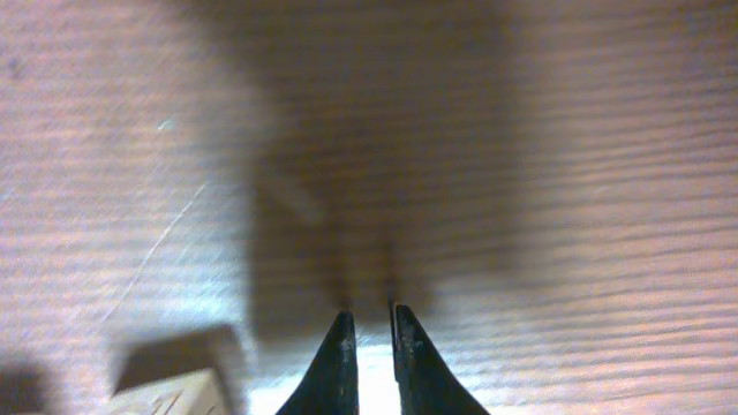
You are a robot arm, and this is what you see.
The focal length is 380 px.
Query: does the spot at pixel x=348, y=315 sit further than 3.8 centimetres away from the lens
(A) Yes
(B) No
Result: (A) Yes
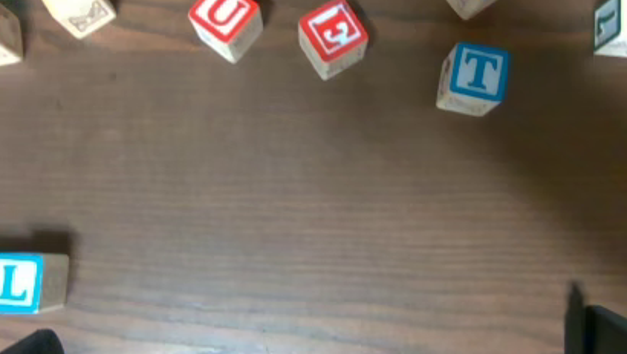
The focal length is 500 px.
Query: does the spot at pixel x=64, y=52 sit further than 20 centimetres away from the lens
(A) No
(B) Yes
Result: (B) Yes
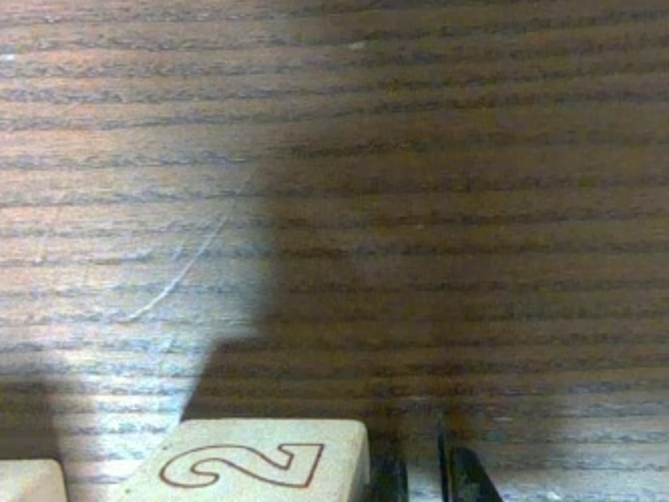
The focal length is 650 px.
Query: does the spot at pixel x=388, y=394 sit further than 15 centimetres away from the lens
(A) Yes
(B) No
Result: (B) No
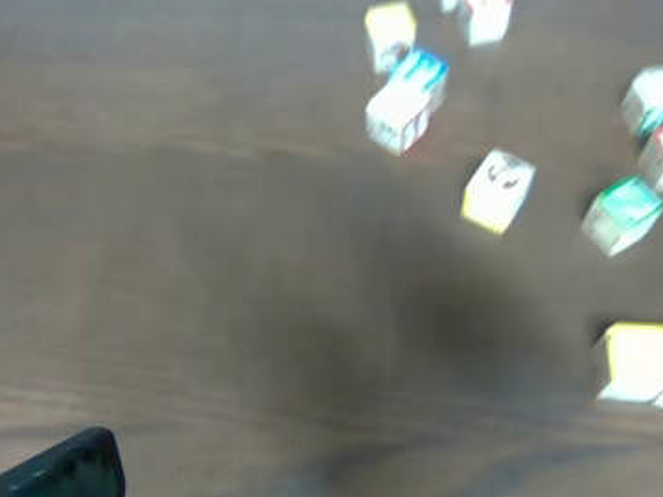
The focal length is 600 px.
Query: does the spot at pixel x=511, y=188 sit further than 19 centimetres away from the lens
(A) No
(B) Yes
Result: (B) Yes
